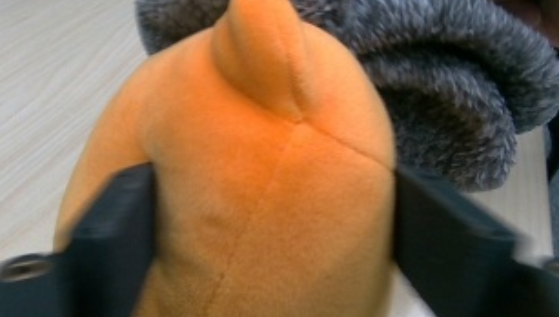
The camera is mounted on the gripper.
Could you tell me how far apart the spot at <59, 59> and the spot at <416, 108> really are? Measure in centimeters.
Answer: Roughly 32.5 cm in a straight line.
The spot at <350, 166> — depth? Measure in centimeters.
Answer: 8.6 cm.
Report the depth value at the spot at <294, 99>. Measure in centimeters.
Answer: Somewhere near 8.3 cm.
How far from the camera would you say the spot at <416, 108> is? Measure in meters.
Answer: Depth: 0.142 m.
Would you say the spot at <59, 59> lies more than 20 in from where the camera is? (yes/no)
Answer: no
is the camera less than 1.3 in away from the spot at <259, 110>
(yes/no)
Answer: no
